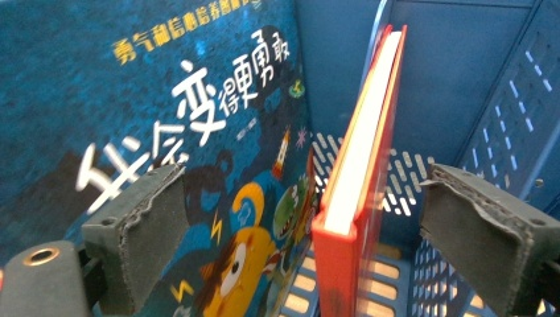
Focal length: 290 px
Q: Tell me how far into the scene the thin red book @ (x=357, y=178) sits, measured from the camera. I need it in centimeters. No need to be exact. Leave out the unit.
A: 7
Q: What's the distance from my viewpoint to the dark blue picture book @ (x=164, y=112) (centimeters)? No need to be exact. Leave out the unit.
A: 12
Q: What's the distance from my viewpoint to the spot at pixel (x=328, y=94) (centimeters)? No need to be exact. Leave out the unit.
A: 25
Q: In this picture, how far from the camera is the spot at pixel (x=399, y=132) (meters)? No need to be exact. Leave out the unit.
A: 0.25
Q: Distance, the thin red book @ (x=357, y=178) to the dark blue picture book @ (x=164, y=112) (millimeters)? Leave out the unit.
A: 86
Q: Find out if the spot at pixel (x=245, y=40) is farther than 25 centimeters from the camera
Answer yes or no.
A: No
